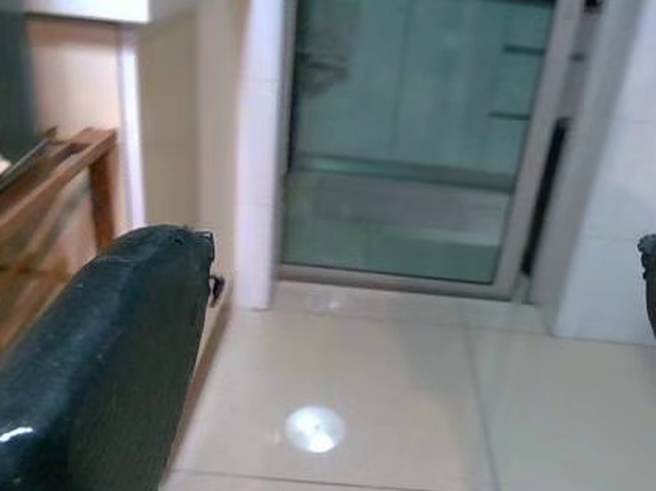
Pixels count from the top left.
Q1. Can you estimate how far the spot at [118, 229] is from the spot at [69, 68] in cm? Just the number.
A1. 19.6

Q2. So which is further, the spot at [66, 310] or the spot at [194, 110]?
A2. spot at [194, 110]

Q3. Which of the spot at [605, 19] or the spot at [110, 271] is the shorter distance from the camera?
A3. spot at [110, 271]

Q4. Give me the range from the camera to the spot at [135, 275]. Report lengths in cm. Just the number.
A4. 7.9

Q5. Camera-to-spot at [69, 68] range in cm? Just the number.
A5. 71.1

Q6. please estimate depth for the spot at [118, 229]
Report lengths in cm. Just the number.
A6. 79.2

